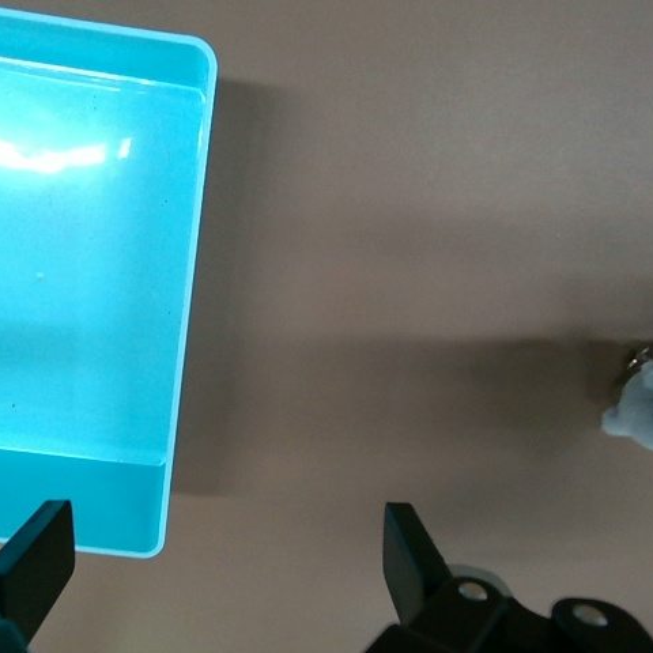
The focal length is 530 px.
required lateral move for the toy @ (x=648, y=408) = right
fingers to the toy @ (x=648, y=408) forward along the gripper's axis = 23.4 centimeters
